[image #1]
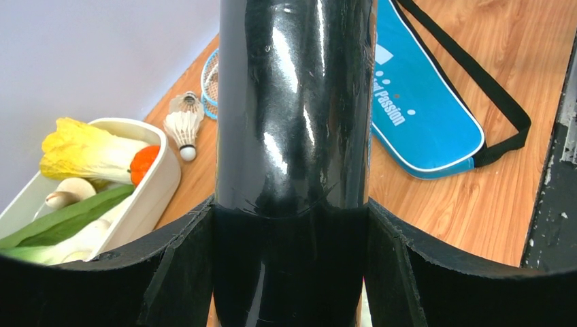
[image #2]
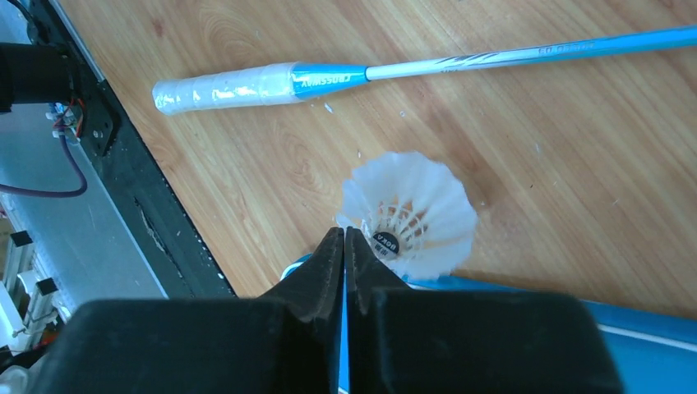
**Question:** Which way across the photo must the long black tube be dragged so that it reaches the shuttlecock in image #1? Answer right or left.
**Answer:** left

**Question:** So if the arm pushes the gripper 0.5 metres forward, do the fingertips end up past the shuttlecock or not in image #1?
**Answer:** Yes.

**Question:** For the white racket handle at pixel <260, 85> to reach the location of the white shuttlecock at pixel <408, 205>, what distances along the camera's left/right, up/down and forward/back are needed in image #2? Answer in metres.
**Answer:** 0.083 right / 0.076 down / 0.076 back

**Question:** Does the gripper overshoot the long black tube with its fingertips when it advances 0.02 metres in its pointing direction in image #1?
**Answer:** Yes.

